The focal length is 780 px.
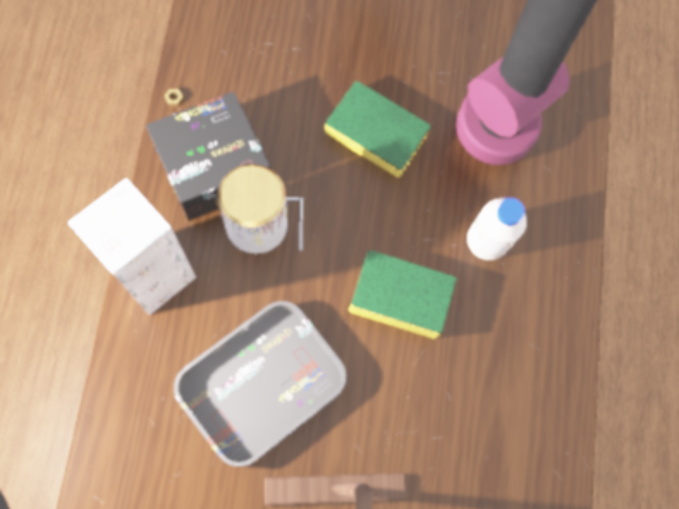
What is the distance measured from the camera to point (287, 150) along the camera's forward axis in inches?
39.40

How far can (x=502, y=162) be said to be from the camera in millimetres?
1000

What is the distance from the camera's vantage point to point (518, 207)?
0.878m

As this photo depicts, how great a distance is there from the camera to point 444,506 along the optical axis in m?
0.885

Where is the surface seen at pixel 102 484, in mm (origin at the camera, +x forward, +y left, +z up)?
(875, 264, -256)

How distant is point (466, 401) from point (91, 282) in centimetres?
111.0

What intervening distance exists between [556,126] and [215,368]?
544 mm

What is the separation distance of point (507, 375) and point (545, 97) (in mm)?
334

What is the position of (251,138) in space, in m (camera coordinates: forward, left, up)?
(0.929, 0.103, 0.137)

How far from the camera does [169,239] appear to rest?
2.585 feet

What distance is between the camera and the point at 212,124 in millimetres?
932

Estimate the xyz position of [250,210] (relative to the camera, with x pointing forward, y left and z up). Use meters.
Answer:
(0.859, 0.098, 0.048)

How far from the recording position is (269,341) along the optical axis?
3.040 feet

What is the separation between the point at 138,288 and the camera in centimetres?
83.2

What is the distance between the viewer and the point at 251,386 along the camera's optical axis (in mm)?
911
